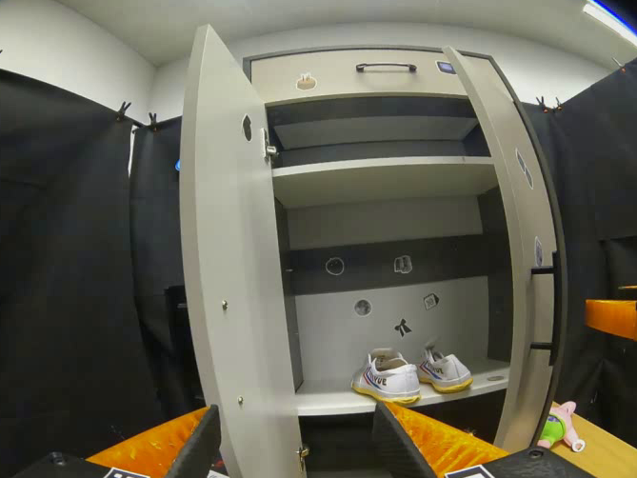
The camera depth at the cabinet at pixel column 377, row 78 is 0.46 metres.
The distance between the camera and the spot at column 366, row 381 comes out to 0.47 metres.
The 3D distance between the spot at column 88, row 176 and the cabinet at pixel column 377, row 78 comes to 0.86 metres.
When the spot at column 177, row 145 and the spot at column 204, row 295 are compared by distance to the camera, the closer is the spot at column 204, row 295.
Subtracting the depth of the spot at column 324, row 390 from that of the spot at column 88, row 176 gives 0.21 metres.
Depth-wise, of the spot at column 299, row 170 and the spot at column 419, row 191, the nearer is the spot at column 299, row 170.
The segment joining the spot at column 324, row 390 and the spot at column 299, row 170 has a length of 0.46 metres.
